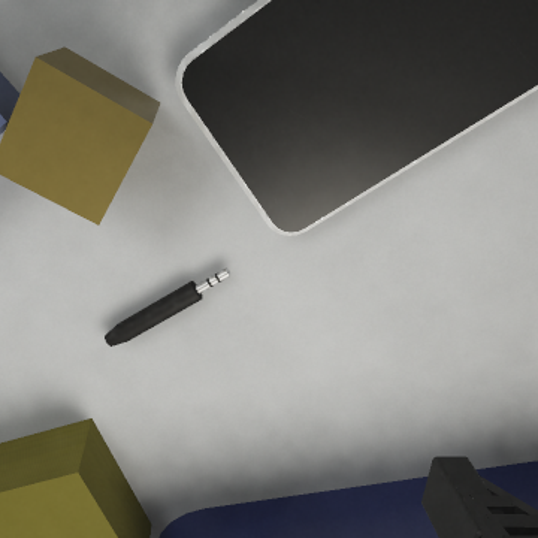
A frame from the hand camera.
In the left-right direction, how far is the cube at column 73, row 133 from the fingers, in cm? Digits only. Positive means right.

-2.9

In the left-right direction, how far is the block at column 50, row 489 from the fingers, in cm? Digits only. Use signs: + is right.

-5.2

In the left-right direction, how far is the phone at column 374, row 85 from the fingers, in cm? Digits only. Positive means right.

5.8

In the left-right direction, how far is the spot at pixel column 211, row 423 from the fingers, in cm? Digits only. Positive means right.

1.1

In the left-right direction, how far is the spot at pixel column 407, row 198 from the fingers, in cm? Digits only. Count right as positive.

7.8

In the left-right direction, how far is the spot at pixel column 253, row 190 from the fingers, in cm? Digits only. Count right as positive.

2.3

